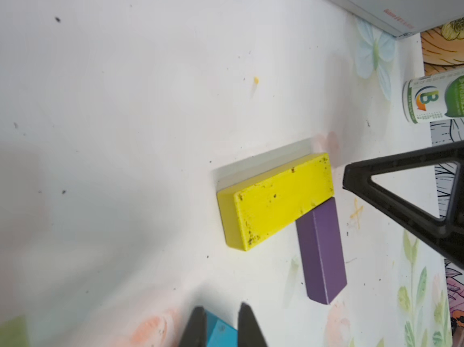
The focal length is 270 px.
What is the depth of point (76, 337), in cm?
9.9
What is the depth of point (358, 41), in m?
0.257
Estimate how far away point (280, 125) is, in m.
0.178
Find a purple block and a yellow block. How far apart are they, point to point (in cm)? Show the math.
Purple block: at (323, 266), depth ≈ 17.6 cm
Yellow block: at (269, 200), depth ≈ 14.6 cm
Difference in the image plane ≈ 5.9 cm
Depth difference = 17.6 - 14.6 = 3.0 cm
Straight-line distance = sqrt(difference in the image plane^2 + depth difference^2) = sqrt(5.9^2 + 3.0^2) = 6.6 cm
